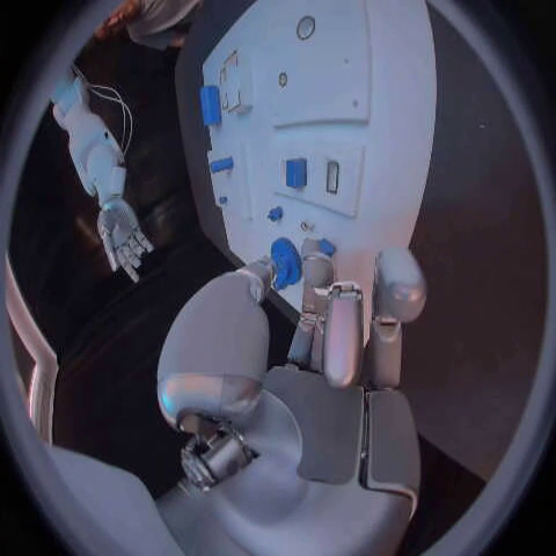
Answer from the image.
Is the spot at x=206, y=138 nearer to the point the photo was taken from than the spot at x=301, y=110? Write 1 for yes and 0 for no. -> 0
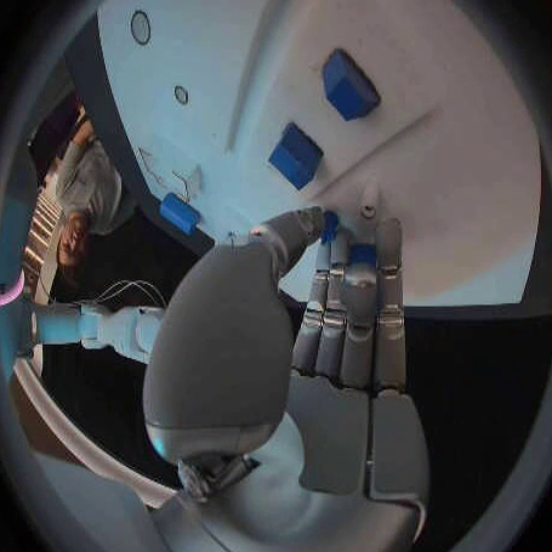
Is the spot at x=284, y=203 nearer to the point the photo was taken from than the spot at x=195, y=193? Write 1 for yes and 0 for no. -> 1
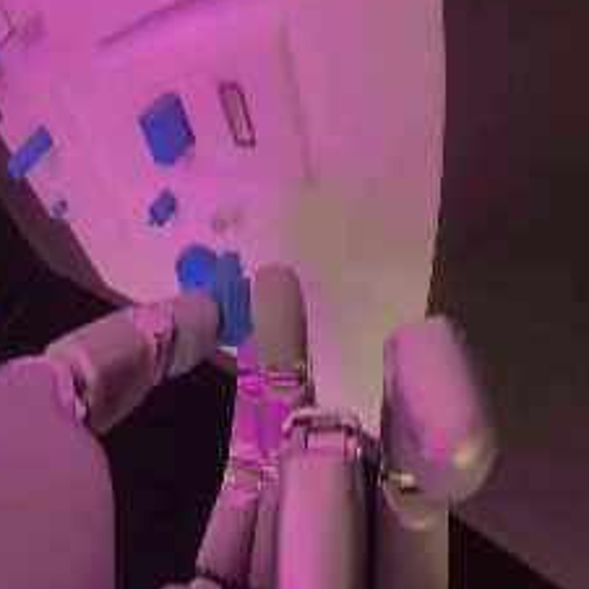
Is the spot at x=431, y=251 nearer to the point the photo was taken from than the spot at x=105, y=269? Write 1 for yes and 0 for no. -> 1
